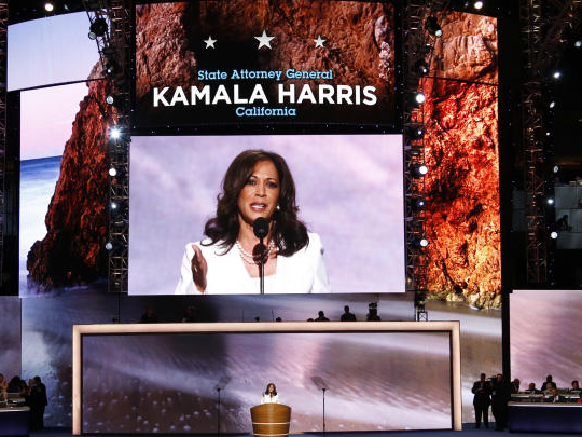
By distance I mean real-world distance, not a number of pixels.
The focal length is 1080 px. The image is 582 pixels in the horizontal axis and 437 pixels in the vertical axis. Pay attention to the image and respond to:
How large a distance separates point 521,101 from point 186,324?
463 inches

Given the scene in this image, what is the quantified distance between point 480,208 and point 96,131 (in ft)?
33.8

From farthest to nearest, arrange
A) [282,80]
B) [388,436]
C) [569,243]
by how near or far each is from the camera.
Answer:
[569,243]
[282,80]
[388,436]

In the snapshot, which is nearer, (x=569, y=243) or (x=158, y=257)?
(x=158, y=257)

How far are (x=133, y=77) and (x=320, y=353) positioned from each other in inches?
343

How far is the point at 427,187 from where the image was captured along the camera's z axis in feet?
95.1

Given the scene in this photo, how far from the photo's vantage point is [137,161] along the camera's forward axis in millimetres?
27234

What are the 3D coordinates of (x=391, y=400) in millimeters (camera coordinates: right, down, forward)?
(2301, 4161, 24680)

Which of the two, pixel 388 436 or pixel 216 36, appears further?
pixel 216 36

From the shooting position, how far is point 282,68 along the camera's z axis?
27.6m

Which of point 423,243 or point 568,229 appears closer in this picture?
point 423,243

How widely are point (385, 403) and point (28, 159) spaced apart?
11666mm

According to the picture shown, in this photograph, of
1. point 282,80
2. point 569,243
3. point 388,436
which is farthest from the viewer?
point 569,243

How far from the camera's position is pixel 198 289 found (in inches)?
1055

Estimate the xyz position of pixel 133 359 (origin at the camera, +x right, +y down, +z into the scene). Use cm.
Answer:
(-354, 316, 2408)

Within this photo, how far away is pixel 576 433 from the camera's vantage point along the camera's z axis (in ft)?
74.3

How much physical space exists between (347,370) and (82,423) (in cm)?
614

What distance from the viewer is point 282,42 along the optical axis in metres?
27.8

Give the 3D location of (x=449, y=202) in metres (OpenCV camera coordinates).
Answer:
(4.22, -0.43, 28.96)

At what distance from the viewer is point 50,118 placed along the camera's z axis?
28.7m

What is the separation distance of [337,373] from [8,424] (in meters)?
7.42

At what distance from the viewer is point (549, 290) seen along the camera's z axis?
28.5 metres

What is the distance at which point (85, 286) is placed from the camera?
2782 cm
